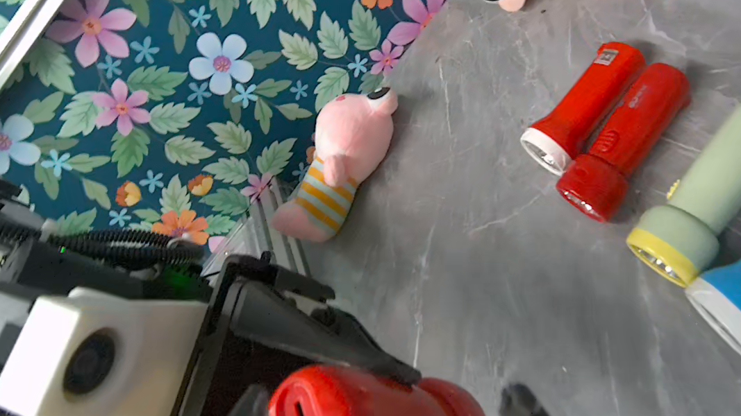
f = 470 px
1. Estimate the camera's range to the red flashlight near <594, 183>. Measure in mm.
342 mm
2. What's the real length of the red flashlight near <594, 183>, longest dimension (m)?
0.122 m
